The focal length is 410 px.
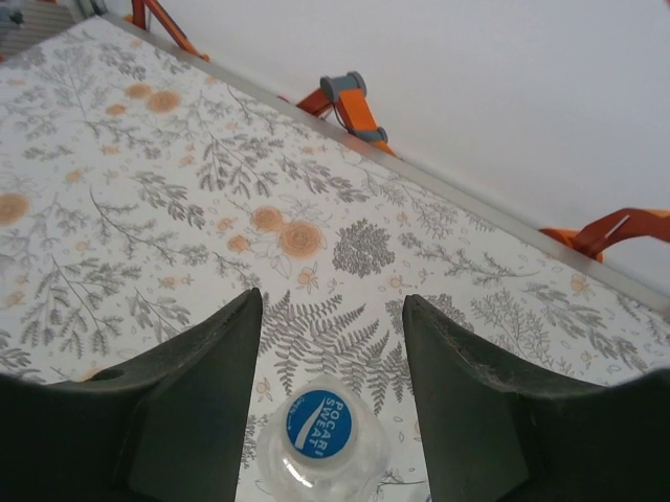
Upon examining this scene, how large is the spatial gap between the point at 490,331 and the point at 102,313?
12.96 inches

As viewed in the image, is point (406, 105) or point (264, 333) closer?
point (264, 333)

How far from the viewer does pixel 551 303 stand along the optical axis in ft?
1.182

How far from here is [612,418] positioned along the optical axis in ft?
0.139

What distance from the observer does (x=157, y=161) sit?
0.442 meters

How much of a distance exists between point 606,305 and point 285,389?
0.944 ft

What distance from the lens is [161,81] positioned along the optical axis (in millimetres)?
517

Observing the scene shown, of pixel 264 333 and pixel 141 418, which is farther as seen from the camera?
pixel 264 333

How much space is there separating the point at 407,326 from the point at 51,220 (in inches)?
15.81

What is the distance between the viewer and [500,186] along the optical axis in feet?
1.379

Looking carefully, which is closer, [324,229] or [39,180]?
[324,229]

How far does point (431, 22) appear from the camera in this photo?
1.132 feet

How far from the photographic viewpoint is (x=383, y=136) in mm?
471

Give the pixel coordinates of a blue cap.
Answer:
(326, 424)

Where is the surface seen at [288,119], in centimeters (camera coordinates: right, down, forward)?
(-5.7, -15.2, 48.1)

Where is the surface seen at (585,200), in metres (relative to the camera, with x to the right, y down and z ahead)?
(0.226, -0.045, 0.371)

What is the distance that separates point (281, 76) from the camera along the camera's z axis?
20.14 inches

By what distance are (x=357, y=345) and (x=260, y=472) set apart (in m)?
0.116
